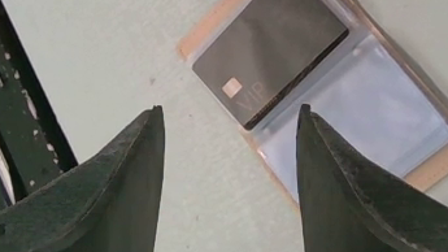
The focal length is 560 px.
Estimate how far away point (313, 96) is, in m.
0.317
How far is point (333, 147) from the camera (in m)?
0.112
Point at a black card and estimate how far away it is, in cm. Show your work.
Location: (285, 33)
Opposite edges: (236, 17), (301, 81)
Apparent size = sqrt((301 - 236)^2 + (81 - 17)^2) = 91 px
Actual size: about 5.4 cm
Distance = focal length * actual size / apparent size = 560 * 5.4 / 91 = 33.2 cm
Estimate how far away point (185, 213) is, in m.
0.365
